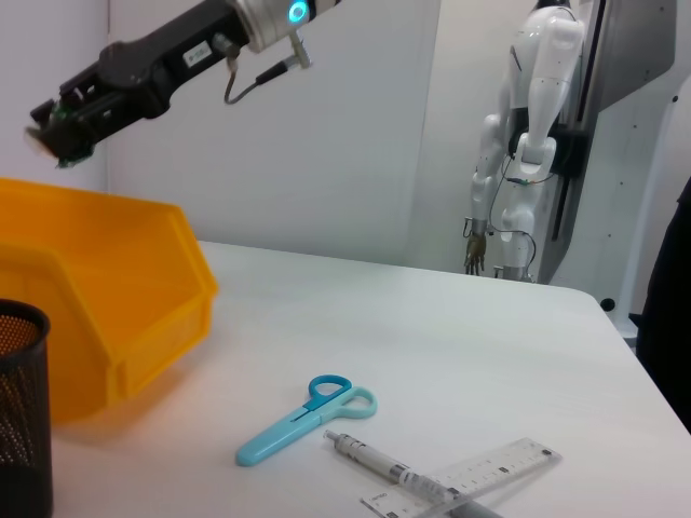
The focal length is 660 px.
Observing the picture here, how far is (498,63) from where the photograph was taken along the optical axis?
2.460 metres

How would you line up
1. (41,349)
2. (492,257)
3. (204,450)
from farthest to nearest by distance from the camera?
(492,257) > (204,450) > (41,349)

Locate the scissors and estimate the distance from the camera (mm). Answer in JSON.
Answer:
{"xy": [308, 421], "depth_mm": 437}

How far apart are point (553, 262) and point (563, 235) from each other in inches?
3.51

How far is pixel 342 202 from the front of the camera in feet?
2.742

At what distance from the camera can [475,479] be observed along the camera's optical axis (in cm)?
38.9

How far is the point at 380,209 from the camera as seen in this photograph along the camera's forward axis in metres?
0.833

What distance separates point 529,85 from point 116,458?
1.770 m

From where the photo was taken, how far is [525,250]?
73.58 inches

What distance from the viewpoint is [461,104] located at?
2.517 metres

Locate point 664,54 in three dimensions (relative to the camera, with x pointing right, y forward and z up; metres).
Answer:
(0.877, 1.785, 0.559)

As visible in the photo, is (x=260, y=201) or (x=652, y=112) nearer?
(x=260, y=201)

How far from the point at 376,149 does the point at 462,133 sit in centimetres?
181.8

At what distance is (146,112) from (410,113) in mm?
413

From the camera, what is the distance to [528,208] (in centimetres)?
185.9

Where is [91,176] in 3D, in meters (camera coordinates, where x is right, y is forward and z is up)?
(-0.303, 0.814, 0.105)

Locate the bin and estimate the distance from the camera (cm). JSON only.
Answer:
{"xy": [108, 313], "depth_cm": 51.9}

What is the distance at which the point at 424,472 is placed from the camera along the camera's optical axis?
0.409 metres

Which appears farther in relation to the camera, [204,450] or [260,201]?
[260,201]
